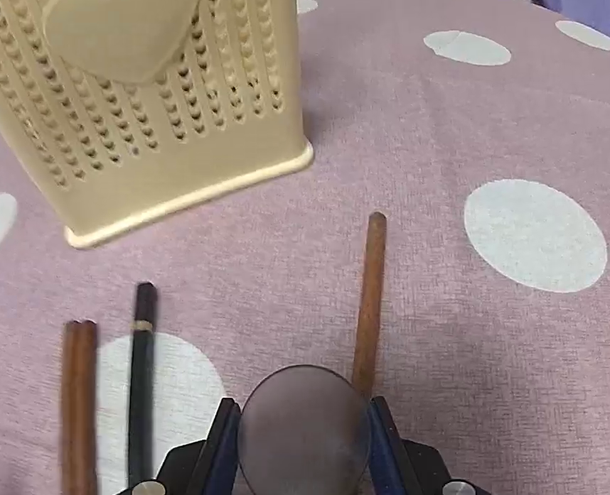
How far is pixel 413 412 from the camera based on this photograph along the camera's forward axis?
0.132 m

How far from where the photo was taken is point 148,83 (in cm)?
15.6

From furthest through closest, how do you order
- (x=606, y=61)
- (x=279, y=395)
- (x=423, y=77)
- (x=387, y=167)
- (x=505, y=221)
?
1. (x=606, y=61)
2. (x=423, y=77)
3. (x=387, y=167)
4. (x=505, y=221)
5. (x=279, y=395)

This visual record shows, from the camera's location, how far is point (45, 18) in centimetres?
11.8

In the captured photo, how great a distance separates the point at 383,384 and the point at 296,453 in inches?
1.81

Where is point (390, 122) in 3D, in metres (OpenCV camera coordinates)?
(0.048, -0.072, 0.239)

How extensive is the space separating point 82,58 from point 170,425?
13.7 cm

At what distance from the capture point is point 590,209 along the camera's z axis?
184 mm

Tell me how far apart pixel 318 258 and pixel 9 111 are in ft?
0.463

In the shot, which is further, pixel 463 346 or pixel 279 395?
pixel 463 346

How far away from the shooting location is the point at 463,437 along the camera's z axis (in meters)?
0.124

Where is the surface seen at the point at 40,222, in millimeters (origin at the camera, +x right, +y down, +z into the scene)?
(-151, -18, 218)

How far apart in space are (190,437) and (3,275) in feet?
0.487

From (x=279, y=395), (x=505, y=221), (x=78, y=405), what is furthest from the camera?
(x=505, y=221)

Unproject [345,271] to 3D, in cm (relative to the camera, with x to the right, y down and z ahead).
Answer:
(1.6, 0.9, 17.3)

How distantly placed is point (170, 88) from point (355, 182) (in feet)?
0.313

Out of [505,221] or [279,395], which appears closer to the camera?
[279,395]

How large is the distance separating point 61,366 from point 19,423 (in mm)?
32

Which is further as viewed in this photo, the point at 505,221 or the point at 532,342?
the point at 505,221

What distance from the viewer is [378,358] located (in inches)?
5.76

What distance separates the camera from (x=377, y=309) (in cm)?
15.7

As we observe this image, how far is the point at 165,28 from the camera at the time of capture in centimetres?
14.2

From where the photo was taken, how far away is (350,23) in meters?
0.349
